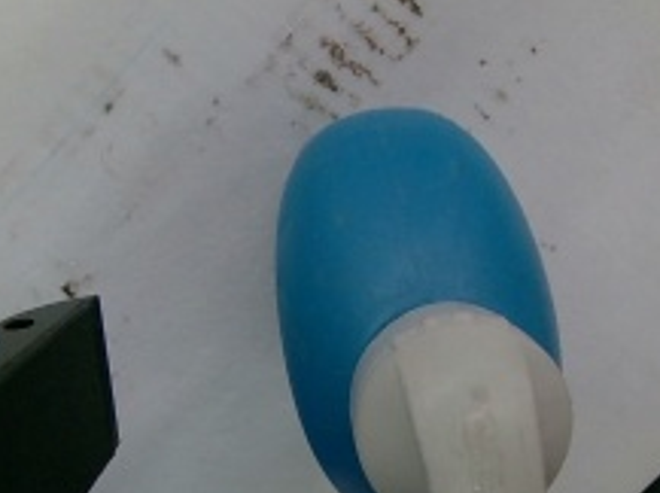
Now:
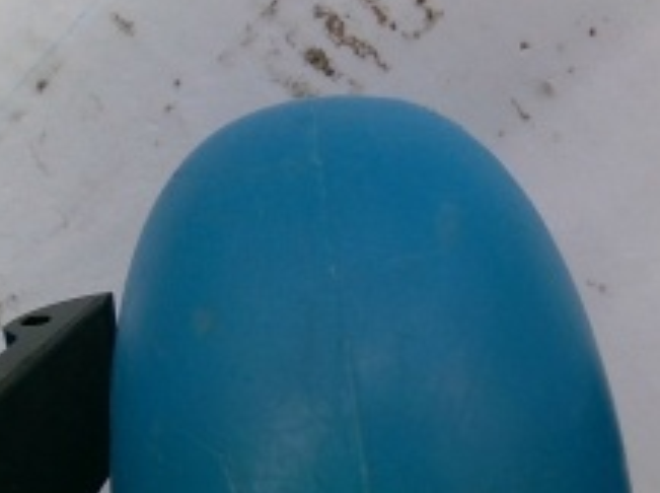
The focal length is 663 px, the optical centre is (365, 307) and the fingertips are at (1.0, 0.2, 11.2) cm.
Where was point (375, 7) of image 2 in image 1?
[367, 37]
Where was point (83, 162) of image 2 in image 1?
[143, 167]
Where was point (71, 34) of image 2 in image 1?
[131, 67]
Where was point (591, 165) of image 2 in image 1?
[539, 152]
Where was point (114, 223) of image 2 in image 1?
[167, 214]
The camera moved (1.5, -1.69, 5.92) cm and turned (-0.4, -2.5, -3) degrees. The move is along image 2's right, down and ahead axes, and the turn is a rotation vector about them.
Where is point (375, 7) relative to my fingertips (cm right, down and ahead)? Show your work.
Match in image 1: (367, 37)
Lens distortion: small
Corrected for the turn = (367, 37) rotated by (0.4, 2.5, 3) degrees = (410, 32)
Parallax in x = 410 − 375 = 35 px
Pixels from centre = 410 − 365 = 45 px
Depth = (focal length × move right − pixels from centre × move ahead) ÷ parallax = (663 × 1.5 − 45 × 5.92) ÷ 35 = (994.5 − 266.4) ÷ 35 = 728.1 ÷ 35 = 20.8 cm
Right of the camera = (x − centre x) × depth ÷ focal length = (375 − 365) × 20.8 ÷ 663 = 0.3 cm
Down from the camera = (y − centre y) × depth ÷ focal length = (7 − 307) × 20.8 ÷ 663 = -9.4 cm
Offset = (right, down, depth) − fingertips = (0.3, -9.4, 20.8) − (1.0, 0.2, 11.2) = (-0.7, -9.6, 9.6) cm
Is that point where the fingertips would close? no
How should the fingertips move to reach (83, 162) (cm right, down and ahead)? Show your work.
Match in image 1: (143, 167)
Lens distortion: small
Corrected for the turn = (143, 167) rotated by (0.4, 2.5, 3) degrees = (182, 153)
Parallax in x = 182 − 83 = 99 px
Pixels from centre = 182 − 365 = -183 px
Depth = (focal length × move right − pixels from centre × move ahead) ÷ parallax = (663 × 1.5 − (-183) × 5.92) ÷ 99 = (994.5 − (-1083.36)) ÷ 99 = 2077.86 ÷ 99 = 21.0 cm
Right of the camera = (x − centre x) × depth ÷ focal length = (83 − 365) × 21.0 ÷ 663 = -8.9 cm
Down from the camera = (y − centre y) × depth ÷ focal length = (162 − 307) × 21.0 ÷ 663 = -4.6 cm
Offset = (right, down, depth) − fingertips = (-8.9, -4.6, 21.0) − (1.0, 0.2, 11.2) = (-9.9, -4.8, 9.8) cm
Is that point where the fingertips would close? no
